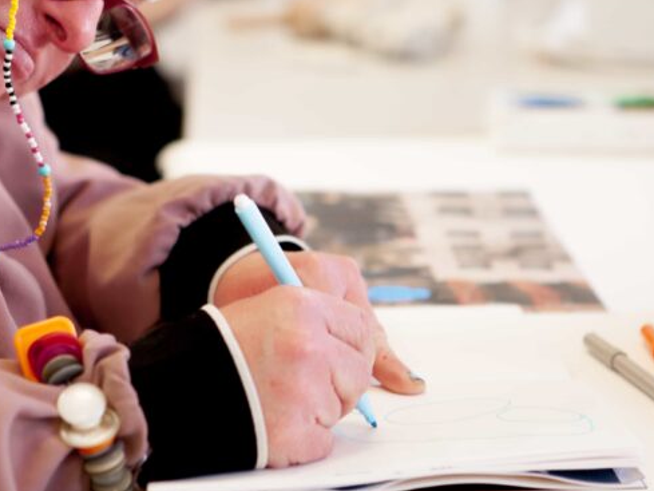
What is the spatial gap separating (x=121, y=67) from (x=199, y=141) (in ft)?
2.06

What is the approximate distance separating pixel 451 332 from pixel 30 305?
34 centimetres

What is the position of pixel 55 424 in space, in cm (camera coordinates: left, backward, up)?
(16, -89, -10)

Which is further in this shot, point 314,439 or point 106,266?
point 106,266

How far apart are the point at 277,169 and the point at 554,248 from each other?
1.32ft

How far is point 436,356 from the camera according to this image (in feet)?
3.81

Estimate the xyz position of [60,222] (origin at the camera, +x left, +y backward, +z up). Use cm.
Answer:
(24, -141, 2)

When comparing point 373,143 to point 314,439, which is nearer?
point 314,439

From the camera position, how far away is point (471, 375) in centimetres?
112

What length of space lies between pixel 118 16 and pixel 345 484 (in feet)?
1.40

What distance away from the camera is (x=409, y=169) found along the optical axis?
5.81 feet

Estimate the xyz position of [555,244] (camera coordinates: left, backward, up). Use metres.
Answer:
(-0.22, -1.50, 0.00)

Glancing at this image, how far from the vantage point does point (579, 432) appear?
1.00m

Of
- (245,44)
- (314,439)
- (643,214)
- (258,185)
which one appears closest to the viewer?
(314,439)

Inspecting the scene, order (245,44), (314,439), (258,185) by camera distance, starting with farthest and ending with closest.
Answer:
(245,44)
(258,185)
(314,439)

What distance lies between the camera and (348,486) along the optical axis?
37.6 inches

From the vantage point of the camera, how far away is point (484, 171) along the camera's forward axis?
1.76 m

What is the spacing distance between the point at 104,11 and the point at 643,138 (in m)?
0.90

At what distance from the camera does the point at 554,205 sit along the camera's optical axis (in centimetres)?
164

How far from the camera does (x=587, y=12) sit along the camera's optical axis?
7.62 feet

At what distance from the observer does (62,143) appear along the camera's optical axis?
2.70m

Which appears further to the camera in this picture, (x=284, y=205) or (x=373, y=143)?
(x=373, y=143)

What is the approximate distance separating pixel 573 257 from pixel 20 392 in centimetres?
70
